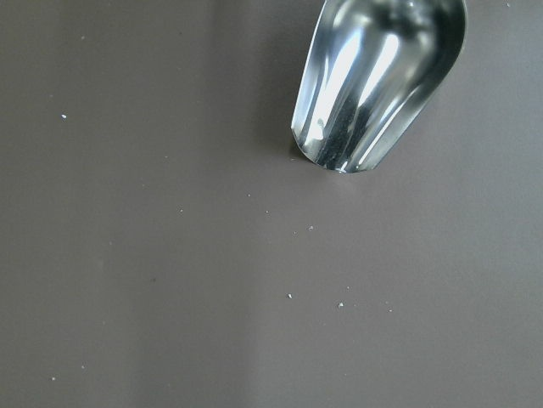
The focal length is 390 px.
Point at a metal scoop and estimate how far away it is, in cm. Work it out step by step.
Pixel: (382, 54)
Endpoints: (306, 62), (431, 93)
Size in pixels = √((431 - 306)² + (93 - 62)²) = 129 px
Real size ≈ 9.0 cm
Distance = focal length · real size / size in pixels = 390 · 9.0 / 129 = 27.2 cm
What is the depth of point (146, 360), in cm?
30.7
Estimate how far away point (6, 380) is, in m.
0.310
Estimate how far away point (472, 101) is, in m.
0.300
